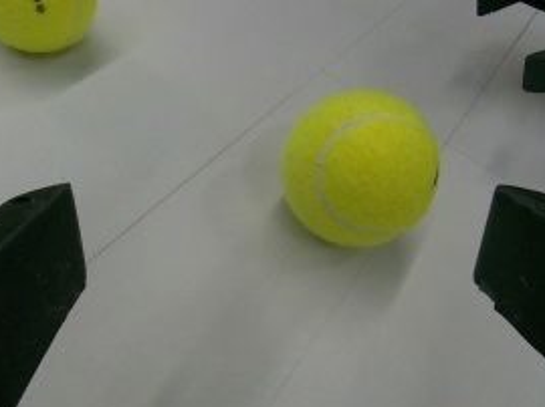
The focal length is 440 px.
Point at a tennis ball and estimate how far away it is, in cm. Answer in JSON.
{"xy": [360, 156], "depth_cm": 16.1}
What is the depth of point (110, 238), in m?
0.186
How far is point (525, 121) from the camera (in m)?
0.301
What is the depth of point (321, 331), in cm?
18.1
